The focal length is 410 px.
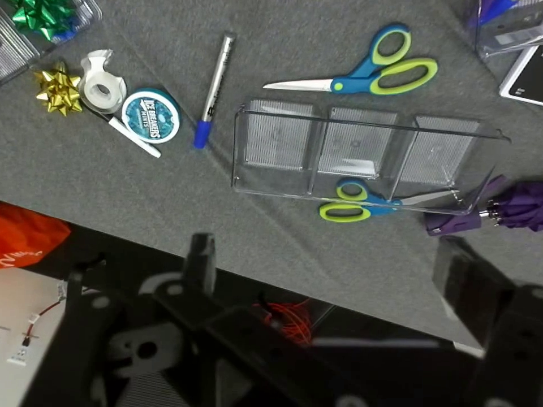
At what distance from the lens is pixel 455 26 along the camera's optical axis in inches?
18.86

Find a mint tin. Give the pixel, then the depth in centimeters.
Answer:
[151, 115], 55.9 centimeters

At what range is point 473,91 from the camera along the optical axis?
0.53 meters

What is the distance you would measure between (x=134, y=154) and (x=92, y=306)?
0.55 metres

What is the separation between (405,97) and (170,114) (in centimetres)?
30.9

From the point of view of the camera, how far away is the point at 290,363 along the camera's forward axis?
8.1 centimetres

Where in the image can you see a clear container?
[280, 139]

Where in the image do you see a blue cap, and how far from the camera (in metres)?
(202,134), 0.571 metres

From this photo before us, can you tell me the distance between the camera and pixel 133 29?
1.628 ft

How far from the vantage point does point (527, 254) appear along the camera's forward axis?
0.72 metres

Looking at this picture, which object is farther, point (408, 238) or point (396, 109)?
point (408, 238)

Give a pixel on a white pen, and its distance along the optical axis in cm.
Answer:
(134, 137), 59.1 cm

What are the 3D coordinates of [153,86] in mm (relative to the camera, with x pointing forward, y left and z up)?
(546, 158, 156)

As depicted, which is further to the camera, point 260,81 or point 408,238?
point 408,238

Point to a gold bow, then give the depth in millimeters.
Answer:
[58, 89], 535 millimeters

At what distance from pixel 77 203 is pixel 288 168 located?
0.37m

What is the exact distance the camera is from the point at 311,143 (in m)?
0.59

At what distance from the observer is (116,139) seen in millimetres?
606

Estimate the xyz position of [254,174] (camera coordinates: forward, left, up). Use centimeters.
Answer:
(63.0, 2.7, 4.4)

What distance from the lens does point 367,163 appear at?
60.7cm

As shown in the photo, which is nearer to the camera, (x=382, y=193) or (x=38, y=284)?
(x=382, y=193)

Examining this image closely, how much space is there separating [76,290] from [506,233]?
0.98m
